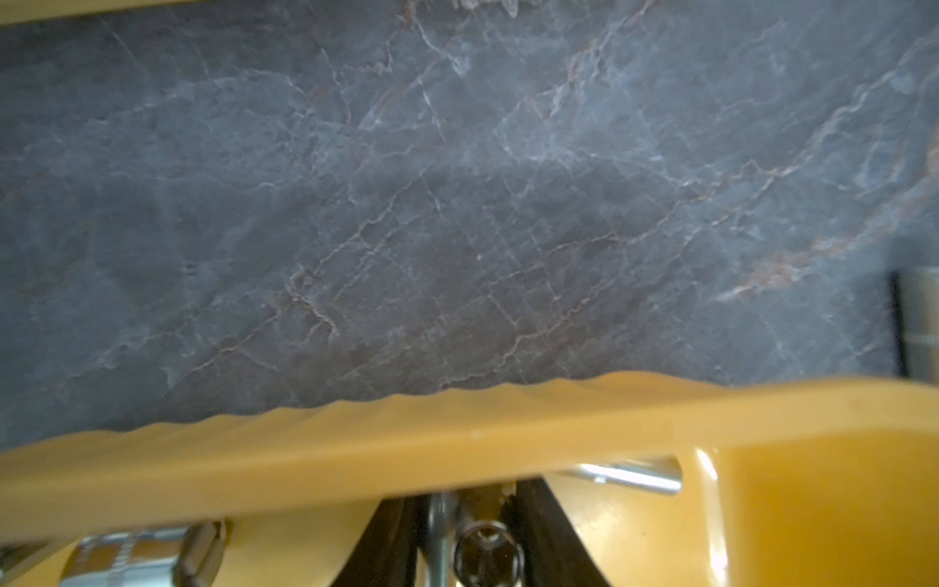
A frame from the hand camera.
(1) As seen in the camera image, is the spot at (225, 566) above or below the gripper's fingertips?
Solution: below
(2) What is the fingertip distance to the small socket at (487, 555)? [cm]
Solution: approx. 2.4cm
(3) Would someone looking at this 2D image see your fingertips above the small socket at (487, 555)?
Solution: yes
